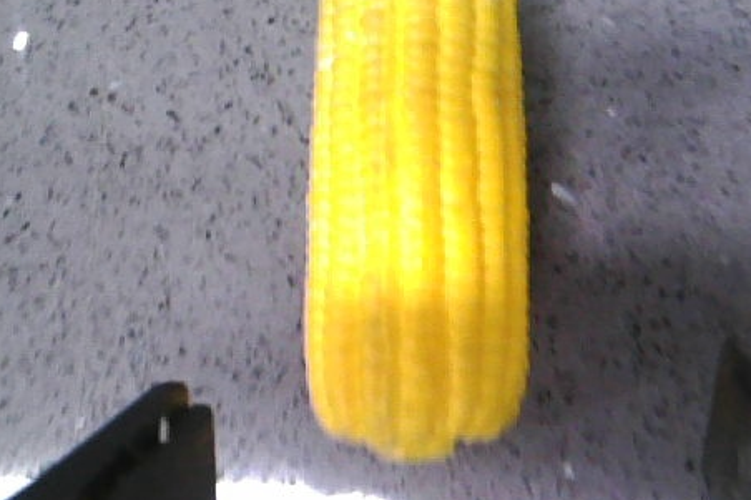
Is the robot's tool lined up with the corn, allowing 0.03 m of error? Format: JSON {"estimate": true}
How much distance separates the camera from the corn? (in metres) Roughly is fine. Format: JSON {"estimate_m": 0.18}
